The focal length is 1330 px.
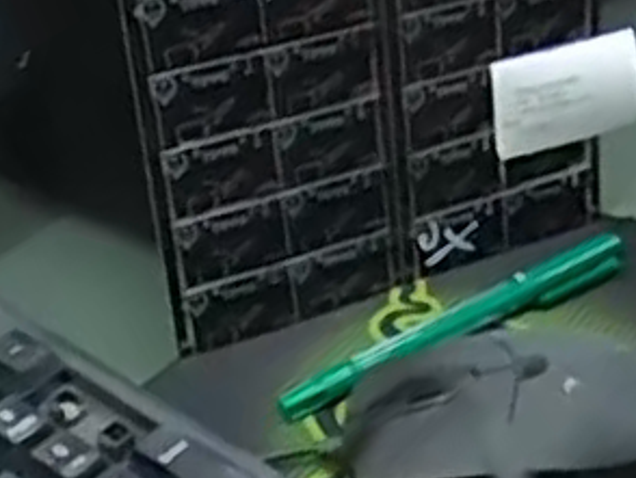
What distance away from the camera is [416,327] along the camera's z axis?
0.438 meters

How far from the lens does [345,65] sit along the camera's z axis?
0.416m

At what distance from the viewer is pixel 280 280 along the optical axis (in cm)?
43.3

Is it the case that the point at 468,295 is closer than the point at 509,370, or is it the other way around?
the point at 509,370

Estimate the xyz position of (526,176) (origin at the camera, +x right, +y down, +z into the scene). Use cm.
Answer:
(7.4, -2.2, 46.8)

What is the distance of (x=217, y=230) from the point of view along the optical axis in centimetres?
41.5

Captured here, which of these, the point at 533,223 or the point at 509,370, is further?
the point at 533,223

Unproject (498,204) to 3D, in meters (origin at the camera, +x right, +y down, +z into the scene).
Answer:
(0.063, -0.012, 0.464)

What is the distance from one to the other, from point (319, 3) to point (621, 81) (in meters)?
0.119

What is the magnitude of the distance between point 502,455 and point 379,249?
11.6 cm

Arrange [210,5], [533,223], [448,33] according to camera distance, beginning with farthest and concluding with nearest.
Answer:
[533,223], [448,33], [210,5]

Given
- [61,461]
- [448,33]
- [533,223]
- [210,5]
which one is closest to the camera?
[61,461]

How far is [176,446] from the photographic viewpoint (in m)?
0.349

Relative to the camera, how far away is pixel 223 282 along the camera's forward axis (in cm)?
42.4

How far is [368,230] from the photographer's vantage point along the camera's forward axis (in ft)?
1.453

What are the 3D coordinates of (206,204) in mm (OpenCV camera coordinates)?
(-34, -11, 410)

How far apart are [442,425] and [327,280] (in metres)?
0.097

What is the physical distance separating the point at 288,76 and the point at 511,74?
0.082 metres

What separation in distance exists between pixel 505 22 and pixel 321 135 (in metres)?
0.073

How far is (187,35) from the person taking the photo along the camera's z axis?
1.272 feet

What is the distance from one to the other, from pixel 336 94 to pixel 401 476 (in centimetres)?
12.6

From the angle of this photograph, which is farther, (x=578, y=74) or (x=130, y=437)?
(x=578, y=74)

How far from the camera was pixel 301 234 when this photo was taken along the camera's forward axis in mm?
431
